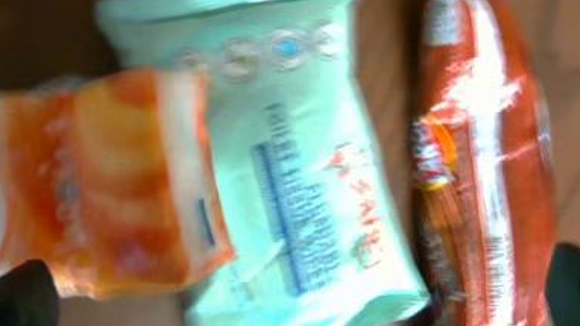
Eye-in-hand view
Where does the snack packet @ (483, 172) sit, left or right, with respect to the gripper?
Right.

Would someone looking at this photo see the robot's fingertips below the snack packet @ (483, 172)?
Yes.

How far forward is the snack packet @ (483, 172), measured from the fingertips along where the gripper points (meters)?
Around 0.096 m.

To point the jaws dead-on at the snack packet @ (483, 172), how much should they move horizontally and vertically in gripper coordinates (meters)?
Right 0.075 m and down 0.029 m.

